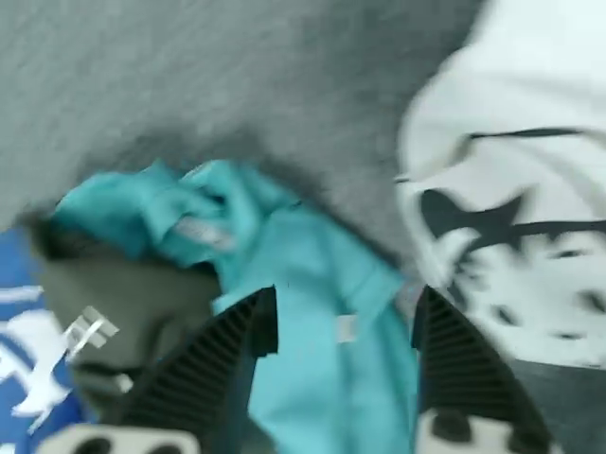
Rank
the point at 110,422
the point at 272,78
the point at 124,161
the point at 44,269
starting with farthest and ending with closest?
the point at 124,161
the point at 272,78
the point at 44,269
the point at 110,422

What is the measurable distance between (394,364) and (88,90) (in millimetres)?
262

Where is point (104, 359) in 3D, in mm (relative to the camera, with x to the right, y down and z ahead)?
(-104, 70, 228)

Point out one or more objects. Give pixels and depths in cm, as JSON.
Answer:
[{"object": "small sewn label", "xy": [346, 327], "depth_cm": 23.1}]

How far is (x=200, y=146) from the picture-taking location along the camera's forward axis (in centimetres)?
27.4

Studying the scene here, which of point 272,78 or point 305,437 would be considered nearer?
point 305,437

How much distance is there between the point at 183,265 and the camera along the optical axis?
0.235m

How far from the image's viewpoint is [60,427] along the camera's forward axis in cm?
25.4

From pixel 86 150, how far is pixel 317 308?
0.637 ft

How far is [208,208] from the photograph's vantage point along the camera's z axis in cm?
23.9

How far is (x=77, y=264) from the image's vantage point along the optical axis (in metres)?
0.220

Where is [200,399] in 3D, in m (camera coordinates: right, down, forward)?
(-0.021, 0.036, 0.089)

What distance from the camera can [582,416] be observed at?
236 millimetres

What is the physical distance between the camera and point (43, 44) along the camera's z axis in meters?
0.291

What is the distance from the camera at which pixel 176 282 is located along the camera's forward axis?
0.231 meters

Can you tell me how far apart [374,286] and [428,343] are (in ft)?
0.433

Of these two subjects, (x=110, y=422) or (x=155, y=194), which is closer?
(x=110, y=422)
